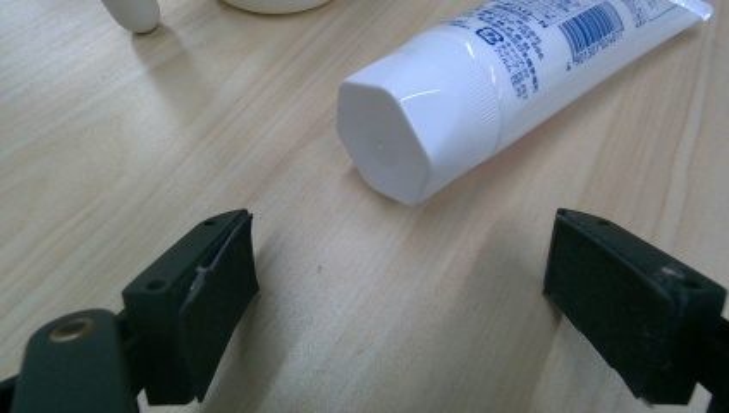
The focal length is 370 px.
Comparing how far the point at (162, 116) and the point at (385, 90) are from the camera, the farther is the point at (162, 116).
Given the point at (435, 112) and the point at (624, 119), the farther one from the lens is the point at (624, 119).
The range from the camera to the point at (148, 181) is 11.9cm.
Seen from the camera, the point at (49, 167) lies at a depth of 12.1cm.
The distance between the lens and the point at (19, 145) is 12.5cm.
